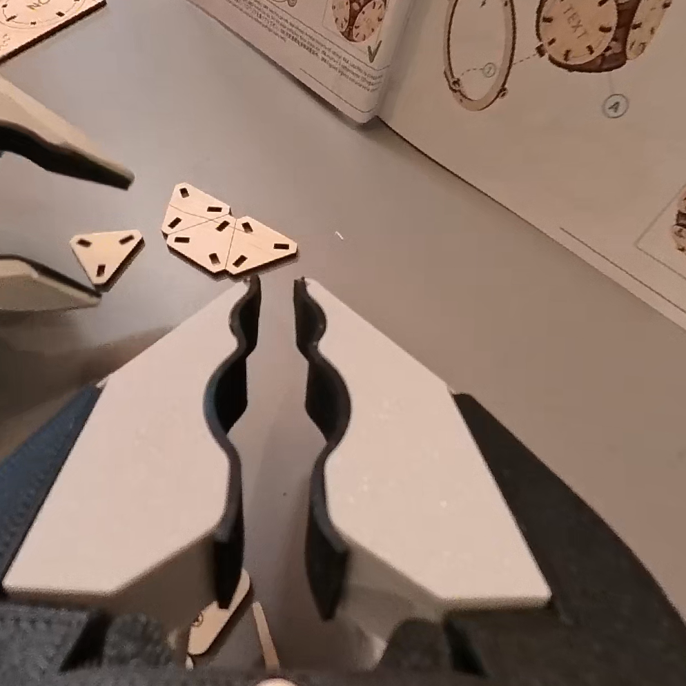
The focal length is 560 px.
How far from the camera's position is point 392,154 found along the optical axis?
9.84 inches

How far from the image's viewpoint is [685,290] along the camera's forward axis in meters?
0.203

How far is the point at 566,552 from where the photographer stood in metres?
0.073

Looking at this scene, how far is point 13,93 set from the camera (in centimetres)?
15.5

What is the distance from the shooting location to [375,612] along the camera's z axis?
0.239 ft

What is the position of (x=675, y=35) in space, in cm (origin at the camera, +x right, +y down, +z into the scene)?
(9.8, -9.3, 18.0)

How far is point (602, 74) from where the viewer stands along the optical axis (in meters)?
0.195

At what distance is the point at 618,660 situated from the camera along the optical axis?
0.063 metres

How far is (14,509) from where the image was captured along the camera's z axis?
0.227 feet

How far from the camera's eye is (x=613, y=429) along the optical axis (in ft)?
0.613
